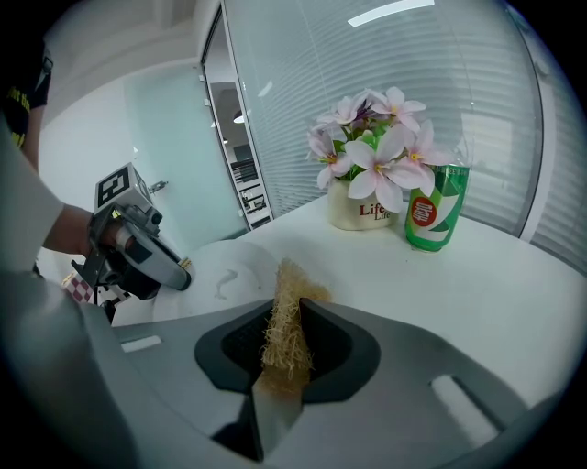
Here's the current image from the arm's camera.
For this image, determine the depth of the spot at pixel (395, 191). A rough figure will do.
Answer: 4 in
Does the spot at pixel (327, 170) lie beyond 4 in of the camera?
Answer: Yes
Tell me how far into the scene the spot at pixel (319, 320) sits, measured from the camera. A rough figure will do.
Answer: 3 in
